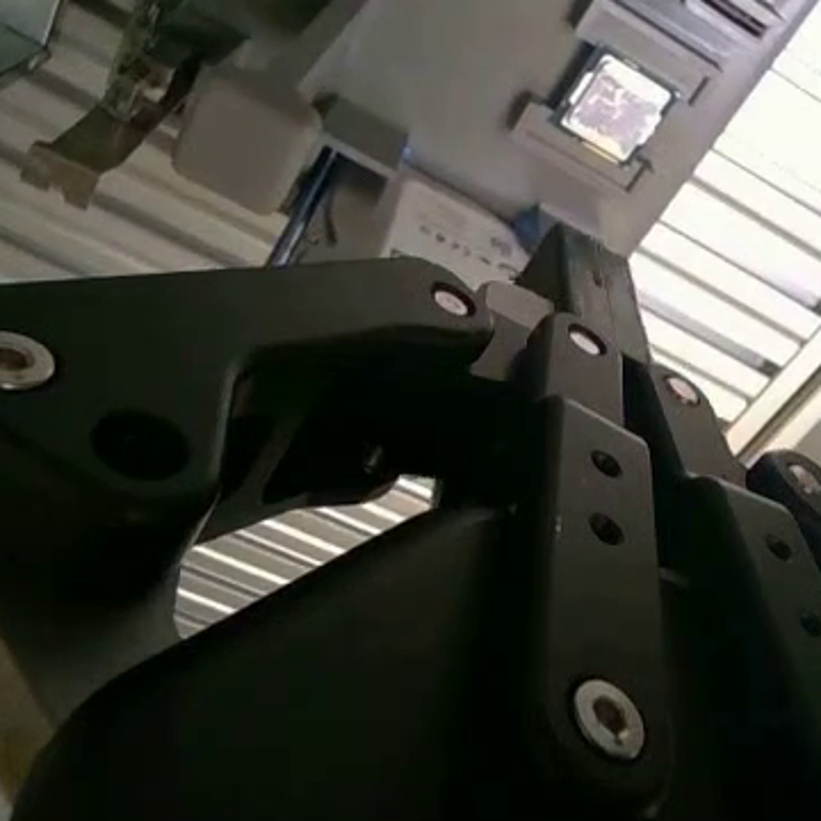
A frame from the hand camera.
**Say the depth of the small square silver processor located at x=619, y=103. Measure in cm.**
34.0 centimetres

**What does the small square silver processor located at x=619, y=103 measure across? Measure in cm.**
3.4 centimetres

